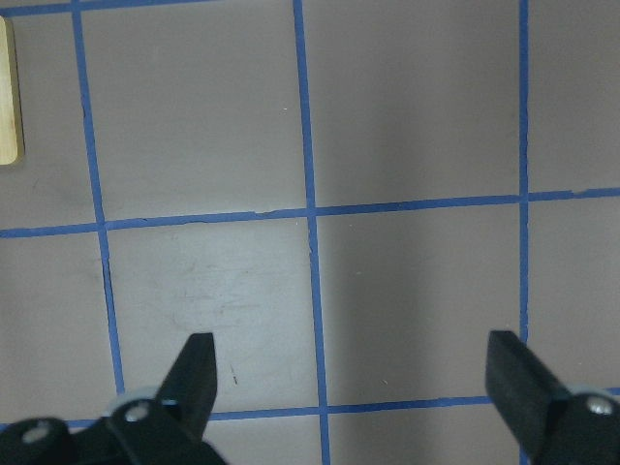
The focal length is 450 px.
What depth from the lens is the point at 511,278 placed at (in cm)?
50.9

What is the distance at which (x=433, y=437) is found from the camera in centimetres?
53.3

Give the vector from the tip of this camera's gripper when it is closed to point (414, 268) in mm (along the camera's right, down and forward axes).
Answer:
(96, 4, 349)

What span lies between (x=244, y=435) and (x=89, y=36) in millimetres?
477

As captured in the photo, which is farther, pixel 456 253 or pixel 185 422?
pixel 456 253

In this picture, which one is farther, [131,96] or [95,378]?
[95,378]

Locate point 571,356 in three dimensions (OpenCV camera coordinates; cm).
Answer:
(29.2, 14.5, 52.1)

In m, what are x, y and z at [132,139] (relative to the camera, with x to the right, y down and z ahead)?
(-0.202, -0.100, 0.492)

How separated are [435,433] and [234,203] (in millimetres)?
354

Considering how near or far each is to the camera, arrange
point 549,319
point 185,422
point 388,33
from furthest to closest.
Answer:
1. point 549,319
2. point 388,33
3. point 185,422

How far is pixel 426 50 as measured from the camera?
1.578 feet

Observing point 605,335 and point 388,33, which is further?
point 605,335

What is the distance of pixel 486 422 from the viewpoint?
53.0 cm

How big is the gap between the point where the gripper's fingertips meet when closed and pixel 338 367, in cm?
38.3

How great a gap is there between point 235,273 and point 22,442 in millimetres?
422

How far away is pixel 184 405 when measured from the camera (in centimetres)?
11.2

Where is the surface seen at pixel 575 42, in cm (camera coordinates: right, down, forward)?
(27.4, -20.1, 48.0)

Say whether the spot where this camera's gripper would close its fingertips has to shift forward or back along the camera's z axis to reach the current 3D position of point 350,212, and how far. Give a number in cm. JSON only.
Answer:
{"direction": "forward", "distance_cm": 34.2}

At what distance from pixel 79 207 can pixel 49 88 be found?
131 millimetres

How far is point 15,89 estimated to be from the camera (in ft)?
1.581

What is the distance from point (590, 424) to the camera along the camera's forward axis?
0.301 feet

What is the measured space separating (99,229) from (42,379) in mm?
192

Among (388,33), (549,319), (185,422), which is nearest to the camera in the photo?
(185,422)

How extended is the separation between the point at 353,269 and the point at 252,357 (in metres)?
0.154

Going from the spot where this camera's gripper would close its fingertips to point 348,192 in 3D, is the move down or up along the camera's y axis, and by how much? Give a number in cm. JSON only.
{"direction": "up", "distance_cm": 8.1}

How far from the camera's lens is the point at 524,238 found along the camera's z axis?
1.654 ft

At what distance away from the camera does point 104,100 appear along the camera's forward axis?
0.487m
